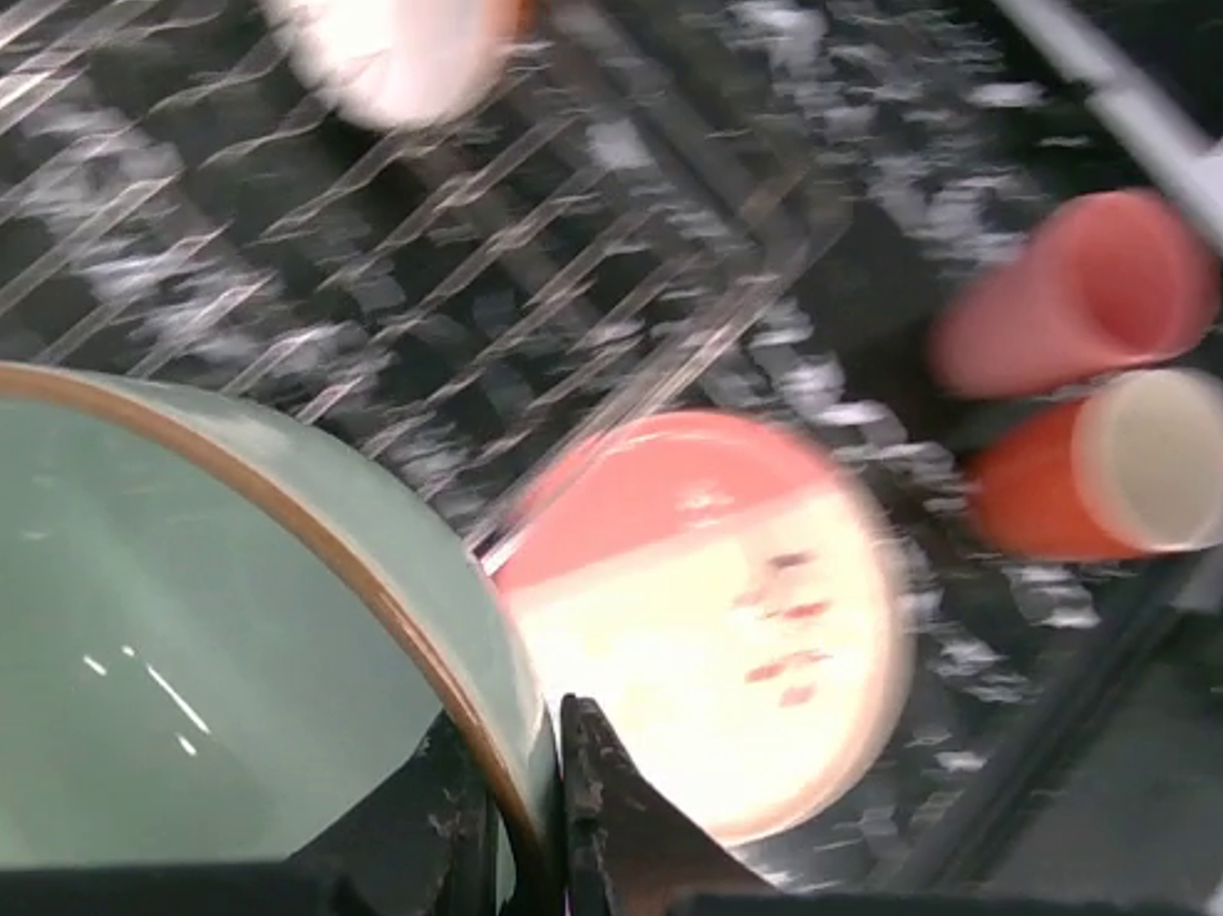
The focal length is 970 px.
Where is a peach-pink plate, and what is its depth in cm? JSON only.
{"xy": [703, 584], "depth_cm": 47.3}
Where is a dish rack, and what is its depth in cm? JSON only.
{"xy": [85, 175], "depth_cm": 43.8}
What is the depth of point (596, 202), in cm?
48.8
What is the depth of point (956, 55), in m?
0.54
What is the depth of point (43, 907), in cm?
3.3
